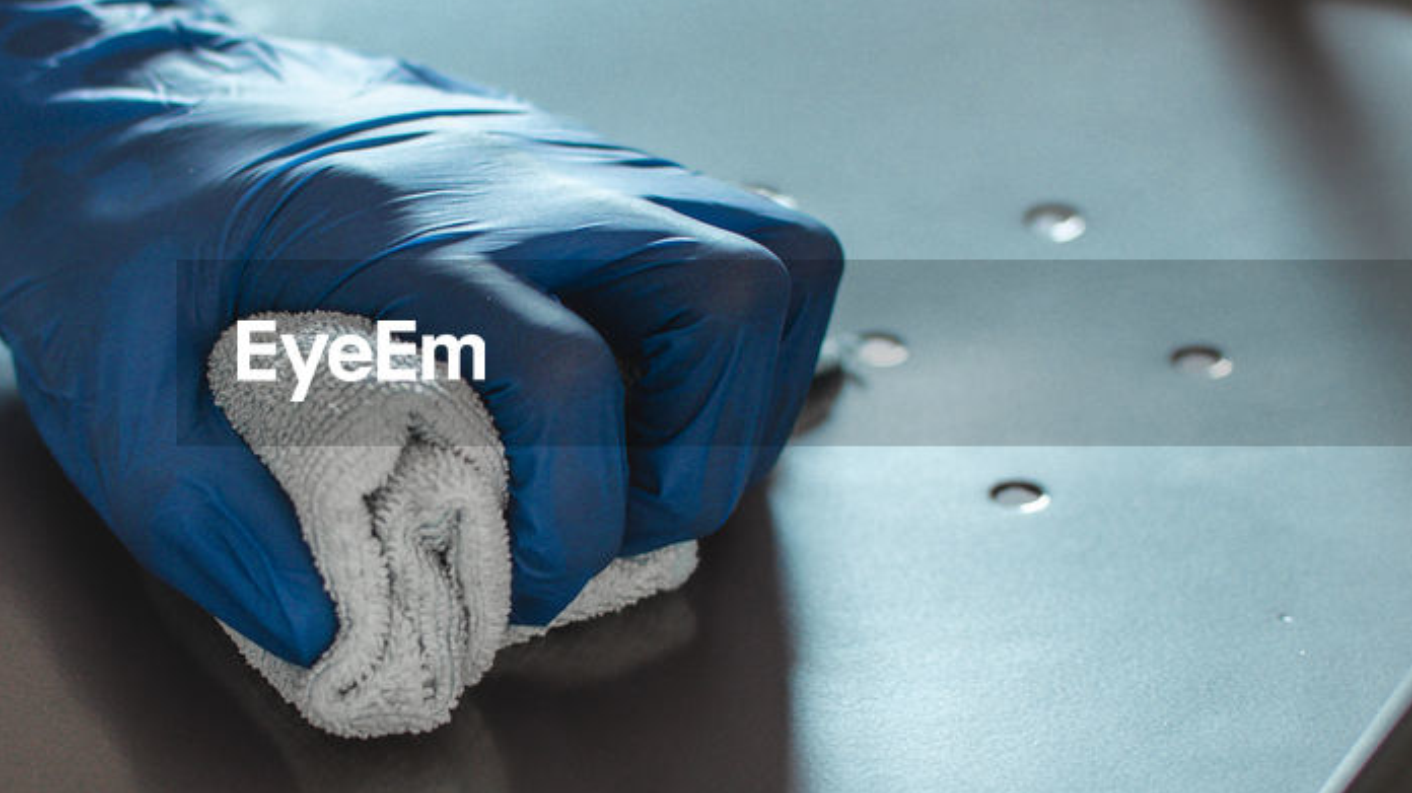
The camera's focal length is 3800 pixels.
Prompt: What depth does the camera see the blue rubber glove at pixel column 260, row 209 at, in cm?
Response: ~60cm.

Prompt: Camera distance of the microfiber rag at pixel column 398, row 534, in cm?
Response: ~55cm.

